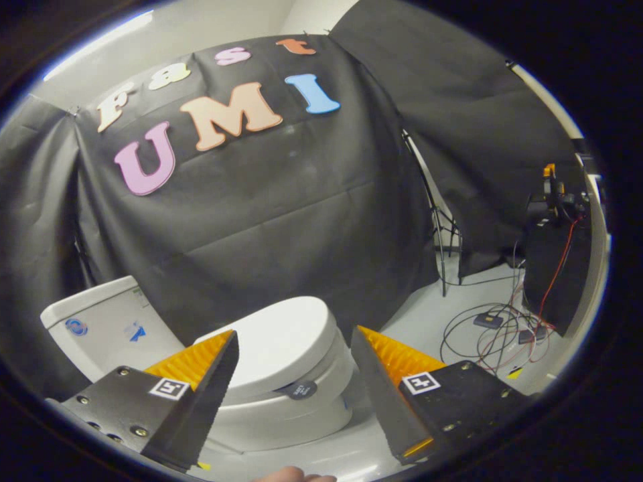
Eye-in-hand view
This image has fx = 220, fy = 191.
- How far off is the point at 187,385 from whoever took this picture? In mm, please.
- 56 mm from the camera.
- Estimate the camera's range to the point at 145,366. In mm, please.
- Roughly 314 mm from the viewpoint.
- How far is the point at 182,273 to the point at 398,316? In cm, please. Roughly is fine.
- I get 105 cm.
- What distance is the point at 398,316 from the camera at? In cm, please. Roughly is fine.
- Its depth is about 104 cm.
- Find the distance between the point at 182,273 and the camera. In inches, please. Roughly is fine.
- Close to 30 in.
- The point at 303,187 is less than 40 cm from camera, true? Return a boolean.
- False
